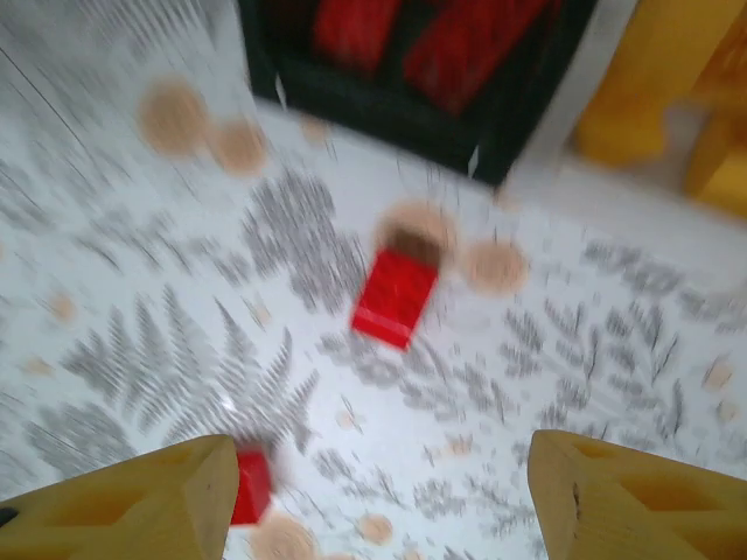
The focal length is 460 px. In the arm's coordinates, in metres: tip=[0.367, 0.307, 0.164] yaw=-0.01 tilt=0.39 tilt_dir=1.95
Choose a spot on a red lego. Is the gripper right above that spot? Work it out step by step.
Red lego: at (397, 298)
Going straight down, the gripper lands at: (421, 325)
Gap right in the image ~ -0.010 m
Gap up in the image ~ 0.017 m
Image right, in the arm's axes = (cos(yaw), sin(yaw)) = (cos(-0.01), sin(-0.01)) = (1.000, -0.010)
Image up, in the arm's axes = (-sin(yaw), cos(yaw)) = (0.010, 1.000)
Move = gap right * image right + gap up * image up = -0.010 * (1.000, -0.010) + 0.017 * (0.010, 1.000) = (-0.010, 0.017) m
Goal = tip + move = (0.367, 0.307) + (-0.010, 0.017) = (0.357, 0.324) m
Distance to move = sqrt((-0.010)**2 + 0.017**2) = 0.01972 m
Lined up (within 0.02 m)? 0.01972 < 0.02, so yes
